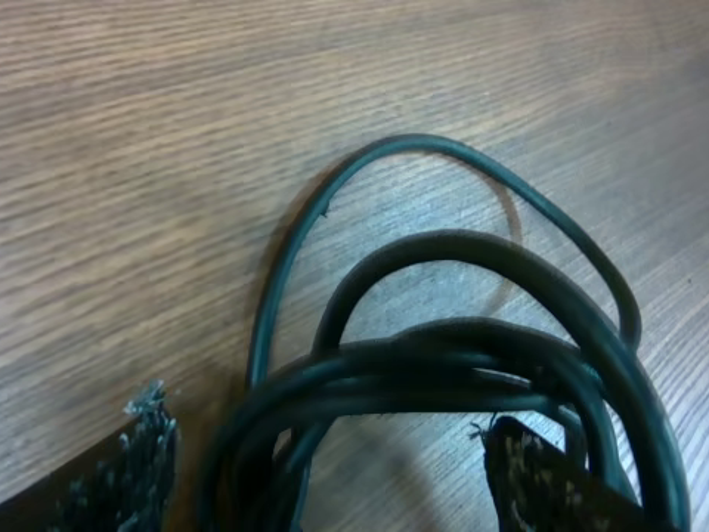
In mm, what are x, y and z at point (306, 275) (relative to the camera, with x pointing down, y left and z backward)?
(3, 15, -145)

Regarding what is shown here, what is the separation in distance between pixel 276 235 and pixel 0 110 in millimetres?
75

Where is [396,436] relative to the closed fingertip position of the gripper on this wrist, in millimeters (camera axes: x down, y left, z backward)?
(20, -17, -56)

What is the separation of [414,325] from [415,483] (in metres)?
0.050

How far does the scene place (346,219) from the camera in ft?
0.509

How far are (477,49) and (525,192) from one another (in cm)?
6.3

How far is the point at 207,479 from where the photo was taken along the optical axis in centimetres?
11.5

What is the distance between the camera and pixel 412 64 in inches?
7.12

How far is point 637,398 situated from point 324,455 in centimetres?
8.3

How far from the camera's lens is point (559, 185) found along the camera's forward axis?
0.696 ft

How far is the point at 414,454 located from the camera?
15.3cm

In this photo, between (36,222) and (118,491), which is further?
(36,222)

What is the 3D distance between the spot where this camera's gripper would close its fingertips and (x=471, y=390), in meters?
0.030

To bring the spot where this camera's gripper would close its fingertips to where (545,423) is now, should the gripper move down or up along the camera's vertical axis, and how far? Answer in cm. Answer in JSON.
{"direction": "down", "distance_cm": 2.5}

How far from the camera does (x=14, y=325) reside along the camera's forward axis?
106 mm

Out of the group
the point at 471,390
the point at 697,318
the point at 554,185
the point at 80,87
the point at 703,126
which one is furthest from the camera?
the point at 703,126

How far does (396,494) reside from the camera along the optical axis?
14.8 cm

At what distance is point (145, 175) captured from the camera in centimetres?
12.6

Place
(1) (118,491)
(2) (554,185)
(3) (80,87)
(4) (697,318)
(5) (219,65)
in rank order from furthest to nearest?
(4) (697,318), (2) (554,185), (5) (219,65), (3) (80,87), (1) (118,491)

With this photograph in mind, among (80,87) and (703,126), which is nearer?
(80,87)

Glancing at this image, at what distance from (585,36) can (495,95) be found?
0.272 feet

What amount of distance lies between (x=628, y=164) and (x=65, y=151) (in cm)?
24.4

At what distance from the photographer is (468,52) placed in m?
0.197

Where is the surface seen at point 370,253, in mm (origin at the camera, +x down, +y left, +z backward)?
(-4, -5, -157)

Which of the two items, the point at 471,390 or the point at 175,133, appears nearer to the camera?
the point at 471,390

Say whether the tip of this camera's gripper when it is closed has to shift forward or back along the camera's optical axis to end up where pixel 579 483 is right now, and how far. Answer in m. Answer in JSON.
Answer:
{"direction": "back", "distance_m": 0.027}

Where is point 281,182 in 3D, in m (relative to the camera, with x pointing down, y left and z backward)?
(-0.025, 0.022, -0.146)
